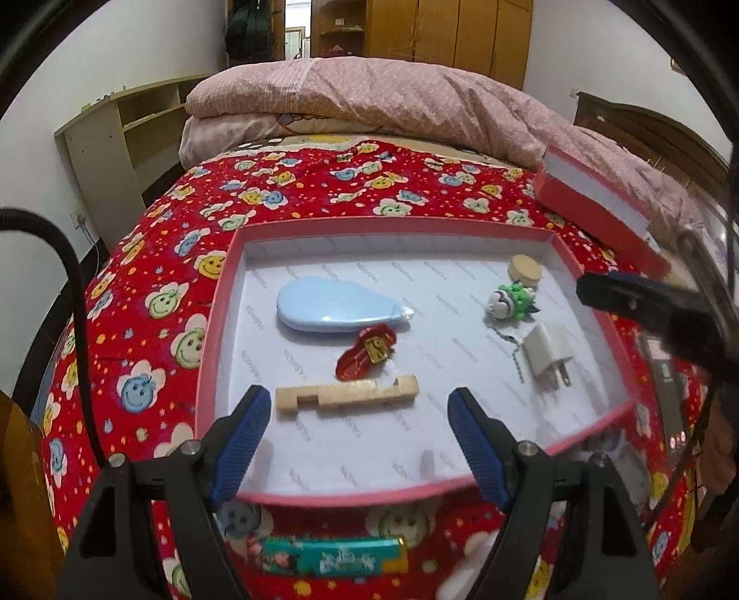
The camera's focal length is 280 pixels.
| the light blue flat case at (333, 309) to the round wooden disc at (524, 270) straight line (meters) | 0.163 |
| the red charm at (367, 353) depth (from camera) (meters) | 0.154 |
| depth order the light blue flat case at (333, 309) vs the round wooden disc at (524, 270) - farther | round wooden disc |
| which farther the white charger plug at (550, 353) or the green toy keychain at (511, 303) | green toy keychain |
| which farther the shallow pink-rimmed box at (397, 226) or the notched wooden block at (347, 397) | shallow pink-rimmed box |
| pixel (308, 306) observed depth (meters) | 0.170 |
| closer to viewer pixel (493, 173) vs pixel (375, 380) | pixel (375, 380) |
| pixel (214, 115) distance from viewpoint (meters) | 0.507 |
